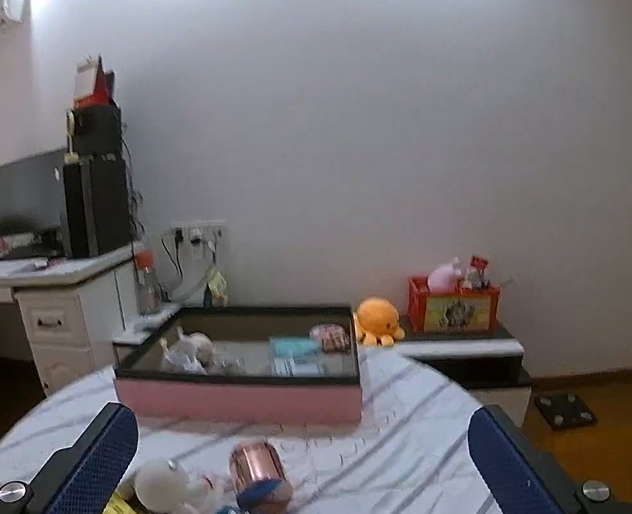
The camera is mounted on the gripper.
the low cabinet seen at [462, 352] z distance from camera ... 1218 mm
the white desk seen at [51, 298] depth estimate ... 1092 mm
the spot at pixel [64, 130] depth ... 1531 mm
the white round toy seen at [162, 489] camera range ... 235 mm
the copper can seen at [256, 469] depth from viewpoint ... 272 mm
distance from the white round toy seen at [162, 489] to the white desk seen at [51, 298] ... 1145 mm
